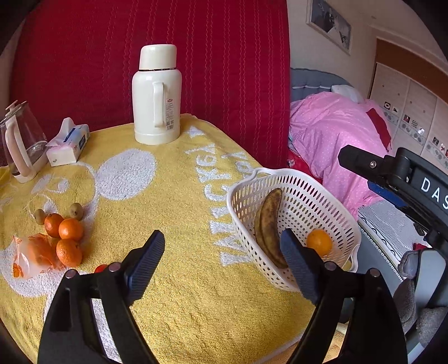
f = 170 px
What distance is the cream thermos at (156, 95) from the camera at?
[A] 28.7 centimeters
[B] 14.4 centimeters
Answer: [A]
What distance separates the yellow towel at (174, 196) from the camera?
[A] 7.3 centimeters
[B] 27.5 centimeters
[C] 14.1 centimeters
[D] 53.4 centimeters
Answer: [B]
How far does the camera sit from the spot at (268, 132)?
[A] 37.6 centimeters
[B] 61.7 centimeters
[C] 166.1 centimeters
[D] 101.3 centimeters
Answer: [D]
